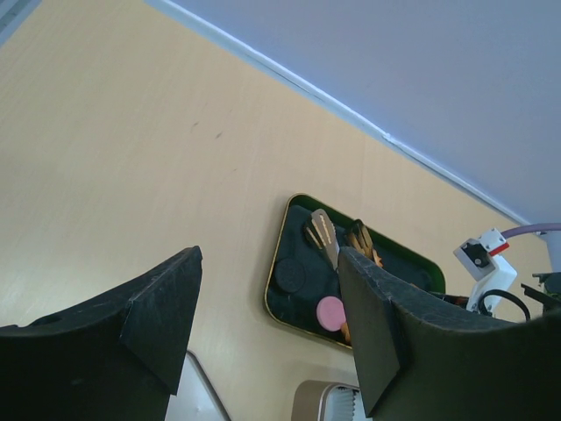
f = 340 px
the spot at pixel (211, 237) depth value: 41.4 centimeters
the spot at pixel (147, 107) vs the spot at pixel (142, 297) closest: The spot at pixel (142, 297)
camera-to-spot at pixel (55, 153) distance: 36.0 centimeters
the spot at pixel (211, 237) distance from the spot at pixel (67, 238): 14.9 centimeters
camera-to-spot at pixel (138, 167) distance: 39.9 centimeters
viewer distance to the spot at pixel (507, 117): 59.7 centimeters
